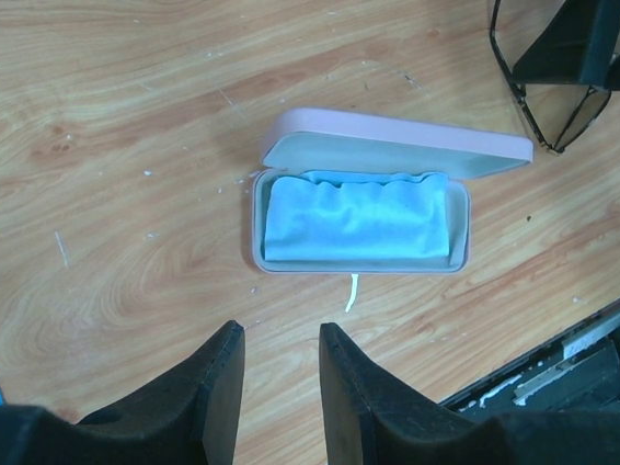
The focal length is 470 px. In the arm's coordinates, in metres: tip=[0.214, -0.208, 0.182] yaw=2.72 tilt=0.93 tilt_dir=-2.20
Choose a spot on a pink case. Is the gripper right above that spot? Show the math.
Pink case: pixel (317, 139)
Going straight down, the gripper lands at: (215, 302)
Error right in the image ≈ 0.043 m
Error up in the image ≈ 0.089 m
Image right, in the arm's axes = (cos(yaw), sin(yaw)) = (cos(2.72), sin(2.72)) = (-0.912, 0.409)
Image up, in the arm's axes = (-sin(yaw), cos(yaw)) = (-0.409, -0.912)
Move = error right × image right + error up × image up = 0.043 × (-0.912, 0.409) + 0.089 × (-0.409, -0.912) = (-0.076, -0.064) m
Target = tip + move = (0.214, -0.208) + (-0.076, -0.064) = (0.138, -0.272) m
Distance to move = √((-0.076)² + (-0.064)²) = 0.099 m
Lined up (within 0.02 m)? 0.099 ≥ 0.02, so no
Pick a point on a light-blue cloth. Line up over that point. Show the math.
Light-blue cloth: pixel (349, 222)
Going straight down, the gripper lands at: (215, 302)
Error right in the image ≈ 0.092 m
Error up in the image ≈ 0.057 m
Image right, in the arm's axes = (cos(yaw), sin(yaw)) = (cos(2.72), sin(2.72)) = (-0.912, 0.409)
Image up, in the arm's axes = (-sin(yaw), cos(yaw)) = (-0.409, -0.912)
Move = error right × image right + error up × image up = 0.092 × (-0.912, 0.409) + 0.057 × (-0.409, -0.912) = (-0.107, -0.014) m
Target = tip + move = (0.214, -0.208) + (-0.107, -0.014) = (0.107, -0.222) m
Distance to move = √((-0.107)² + (-0.014)²) = 0.108 m
Lined up already (within 0.02 m)? 0.108 ≥ 0.02, so no
